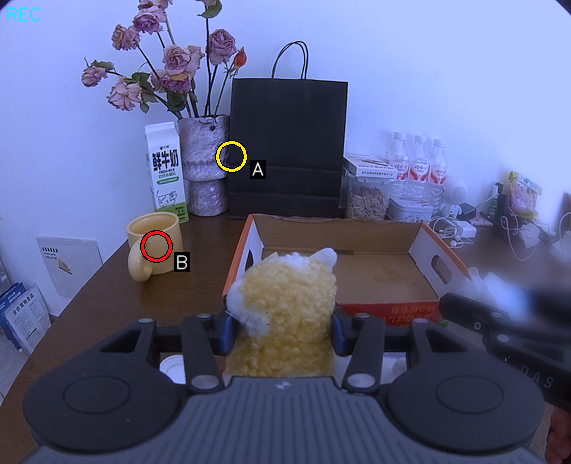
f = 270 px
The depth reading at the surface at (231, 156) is 56.8 cm.
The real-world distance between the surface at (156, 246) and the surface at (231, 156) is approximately 27.9 cm.
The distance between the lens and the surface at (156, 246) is 38.6 cm.
